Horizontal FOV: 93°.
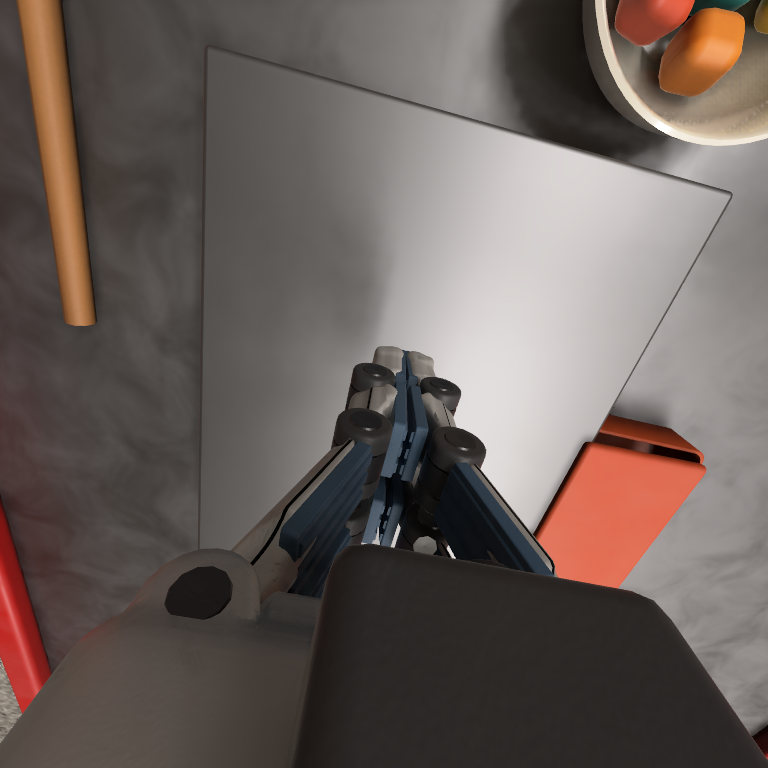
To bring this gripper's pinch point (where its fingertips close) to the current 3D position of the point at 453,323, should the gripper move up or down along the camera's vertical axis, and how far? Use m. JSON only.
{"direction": "up", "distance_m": 0.048}

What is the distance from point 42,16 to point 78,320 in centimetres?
15.9

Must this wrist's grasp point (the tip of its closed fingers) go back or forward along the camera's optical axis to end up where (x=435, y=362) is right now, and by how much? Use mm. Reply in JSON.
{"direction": "forward", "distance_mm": 70}

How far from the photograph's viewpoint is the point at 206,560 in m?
0.051

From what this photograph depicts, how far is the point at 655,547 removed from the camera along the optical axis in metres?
0.340

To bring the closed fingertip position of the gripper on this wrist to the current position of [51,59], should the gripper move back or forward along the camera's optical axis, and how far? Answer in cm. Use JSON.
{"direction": "forward", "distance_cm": 4.0}

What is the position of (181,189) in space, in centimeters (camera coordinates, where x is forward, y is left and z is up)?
(22.6, 12.6, 12.1)

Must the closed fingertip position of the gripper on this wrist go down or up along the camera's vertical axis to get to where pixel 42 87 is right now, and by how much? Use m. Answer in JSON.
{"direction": "up", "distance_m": 0.170}

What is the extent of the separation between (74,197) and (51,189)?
0.010 metres

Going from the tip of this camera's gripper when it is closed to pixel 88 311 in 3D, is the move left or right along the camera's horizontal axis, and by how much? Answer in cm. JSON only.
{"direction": "left", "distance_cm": 20.6}

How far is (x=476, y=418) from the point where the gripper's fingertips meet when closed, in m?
0.104

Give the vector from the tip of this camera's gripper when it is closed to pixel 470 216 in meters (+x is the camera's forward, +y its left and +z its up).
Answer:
(0.036, -0.041, 0.099)

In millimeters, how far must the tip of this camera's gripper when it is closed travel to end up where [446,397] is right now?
34

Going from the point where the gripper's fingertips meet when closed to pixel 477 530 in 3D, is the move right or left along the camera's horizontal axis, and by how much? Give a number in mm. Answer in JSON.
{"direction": "right", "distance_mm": 17}

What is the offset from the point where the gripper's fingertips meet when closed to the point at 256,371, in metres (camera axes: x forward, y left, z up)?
(0.073, 0.081, 0.021)

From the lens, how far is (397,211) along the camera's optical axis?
0.604ft

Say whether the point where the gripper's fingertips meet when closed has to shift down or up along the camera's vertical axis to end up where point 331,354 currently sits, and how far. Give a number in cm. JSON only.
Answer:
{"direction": "up", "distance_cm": 3.1}

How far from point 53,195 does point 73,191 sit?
10 mm

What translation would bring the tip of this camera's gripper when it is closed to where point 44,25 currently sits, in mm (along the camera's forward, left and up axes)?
(34, 174, 194)

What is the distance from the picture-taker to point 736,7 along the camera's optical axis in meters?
0.165
